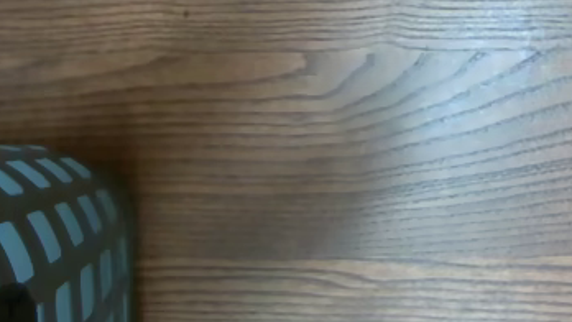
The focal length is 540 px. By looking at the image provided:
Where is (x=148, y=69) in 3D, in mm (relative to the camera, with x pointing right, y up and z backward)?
(-82, 55, -322)

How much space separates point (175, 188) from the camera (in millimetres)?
330

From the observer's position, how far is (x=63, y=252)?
0.712ft

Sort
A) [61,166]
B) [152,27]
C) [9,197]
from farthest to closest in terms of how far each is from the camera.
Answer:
[152,27] → [61,166] → [9,197]

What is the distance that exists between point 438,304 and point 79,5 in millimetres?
280

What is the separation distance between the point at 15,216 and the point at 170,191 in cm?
13.6

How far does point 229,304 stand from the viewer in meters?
0.337

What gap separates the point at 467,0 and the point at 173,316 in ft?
0.852

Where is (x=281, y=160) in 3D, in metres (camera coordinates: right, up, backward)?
(-0.002, 0.001, -0.320)

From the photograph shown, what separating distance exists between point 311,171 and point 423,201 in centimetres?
6.8

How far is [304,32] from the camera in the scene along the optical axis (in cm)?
30.7

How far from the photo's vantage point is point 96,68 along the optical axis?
12.82 inches

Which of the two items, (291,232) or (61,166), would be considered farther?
(291,232)

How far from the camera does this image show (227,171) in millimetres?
325

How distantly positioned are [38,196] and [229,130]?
0.408 feet

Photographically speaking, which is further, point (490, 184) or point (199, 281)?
point (199, 281)

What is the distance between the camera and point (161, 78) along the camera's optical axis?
12.65 inches

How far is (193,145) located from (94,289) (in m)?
0.109

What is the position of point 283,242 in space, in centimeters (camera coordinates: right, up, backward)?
(-0.1, -4.9, -32.7)

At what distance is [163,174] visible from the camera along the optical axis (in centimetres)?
33.0

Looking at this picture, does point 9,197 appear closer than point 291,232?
Yes

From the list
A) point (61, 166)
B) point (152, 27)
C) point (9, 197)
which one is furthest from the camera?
point (152, 27)

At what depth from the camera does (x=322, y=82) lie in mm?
310
